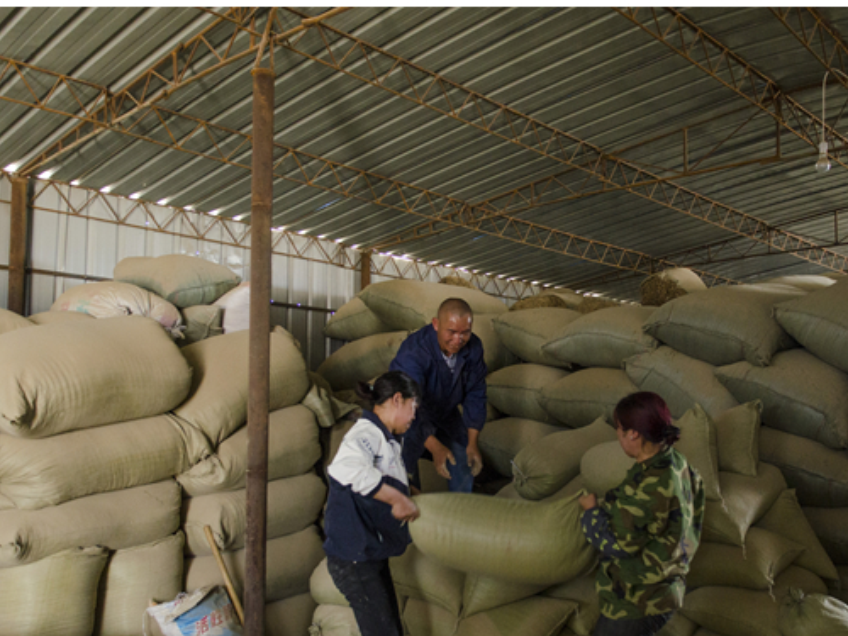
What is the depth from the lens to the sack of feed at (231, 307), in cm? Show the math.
Opposite edges: (240, 283), (240, 331)
Real size across the view ≈ 32.6 cm
Size in the image = 331 − 283 = 48 px
Focal length ≈ 680 px
Distance = focal length × real size ÷ size in the image = 680 × 32.6 ÷ 48 = 461.8 cm
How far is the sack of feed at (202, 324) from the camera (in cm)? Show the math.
Opposite edges: (182, 323), (222, 323)
Real size across the view ≈ 26.1 cm
Size in the image = 222 − 182 = 40 px
Distance = focal length × real size ÷ size in the image = 680 × 26.1 ÷ 40 = 443.7 cm
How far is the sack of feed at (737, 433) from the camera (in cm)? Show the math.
Opposite edges: (751, 400), (747, 476)
Real size across the view ≈ 31.4 cm
Size in the image = √((751 − 747)² + (476 − 400)²) = 76 px
Distance = focal length × real size ÷ size in the image = 680 × 31.4 ÷ 76 = 280.9 cm
